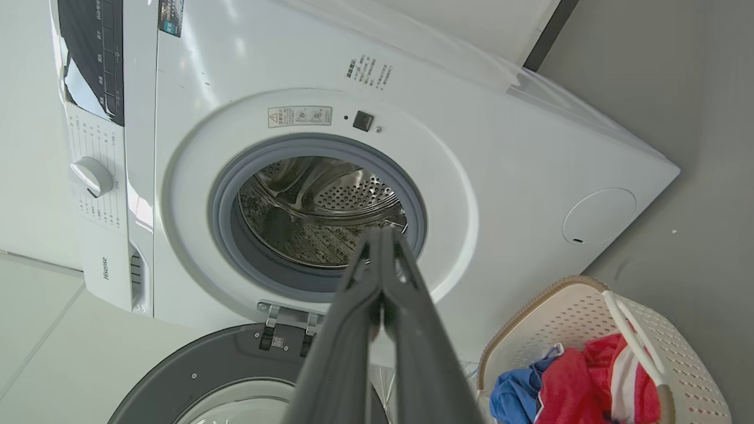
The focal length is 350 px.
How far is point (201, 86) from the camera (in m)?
0.40
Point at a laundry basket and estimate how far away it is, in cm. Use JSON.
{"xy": [577, 312], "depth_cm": 53.1}
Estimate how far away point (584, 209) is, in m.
0.52
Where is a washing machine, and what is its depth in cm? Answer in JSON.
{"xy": [286, 121], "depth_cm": 44.9}
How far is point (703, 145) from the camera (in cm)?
49.8
